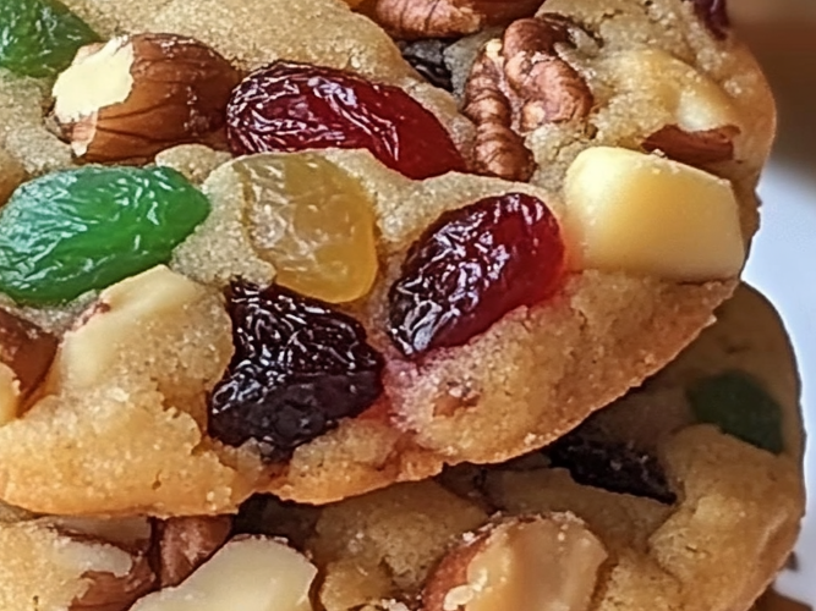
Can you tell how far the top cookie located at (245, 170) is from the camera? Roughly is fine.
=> About 21 cm.
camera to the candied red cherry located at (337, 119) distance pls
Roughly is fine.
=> About 21 cm.
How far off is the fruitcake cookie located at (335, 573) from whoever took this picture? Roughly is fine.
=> Estimated at 21 cm.
